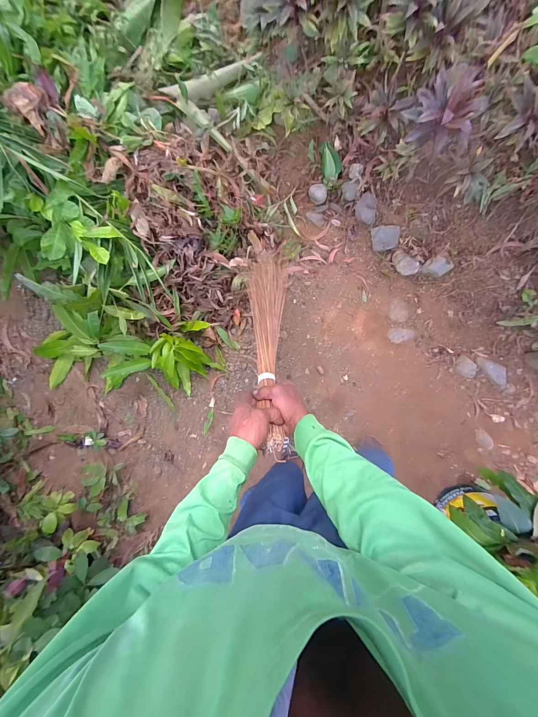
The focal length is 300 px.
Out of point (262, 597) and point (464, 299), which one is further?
point (464, 299)

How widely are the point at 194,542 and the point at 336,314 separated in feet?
3.286

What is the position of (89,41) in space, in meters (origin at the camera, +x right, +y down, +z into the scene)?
(-0.562, -0.992, 0.951)

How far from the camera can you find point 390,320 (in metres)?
1.217

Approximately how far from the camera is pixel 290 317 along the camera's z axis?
4.029 feet

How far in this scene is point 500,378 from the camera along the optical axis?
1177 millimetres

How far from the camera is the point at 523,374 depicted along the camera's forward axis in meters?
1.184

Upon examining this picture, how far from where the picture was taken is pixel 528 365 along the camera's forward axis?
1.160m

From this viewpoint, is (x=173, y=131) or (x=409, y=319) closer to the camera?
(x=173, y=131)

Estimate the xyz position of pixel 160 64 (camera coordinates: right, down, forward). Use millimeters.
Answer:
(-377, -1023, 1058)

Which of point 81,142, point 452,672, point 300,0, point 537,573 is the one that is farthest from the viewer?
point 81,142

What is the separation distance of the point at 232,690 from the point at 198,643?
46 mm

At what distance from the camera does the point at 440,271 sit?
110.9 centimetres

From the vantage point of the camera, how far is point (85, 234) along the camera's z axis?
0.946 m

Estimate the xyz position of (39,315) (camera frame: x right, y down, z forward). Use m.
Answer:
(-0.974, -0.184, 1.293)

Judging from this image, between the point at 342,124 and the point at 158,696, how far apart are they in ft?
4.280

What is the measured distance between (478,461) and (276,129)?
1.522 meters

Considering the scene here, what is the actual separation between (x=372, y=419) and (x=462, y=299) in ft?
1.905

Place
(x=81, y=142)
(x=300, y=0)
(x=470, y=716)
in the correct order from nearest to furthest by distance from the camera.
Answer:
(x=470, y=716)
(x=300, y=0)
(x=81, y=142)

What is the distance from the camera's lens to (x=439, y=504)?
119.3 cm

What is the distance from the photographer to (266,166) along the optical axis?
116.0cm

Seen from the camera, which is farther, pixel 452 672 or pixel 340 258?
pixel 340 258

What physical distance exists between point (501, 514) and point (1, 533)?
73.53 inches
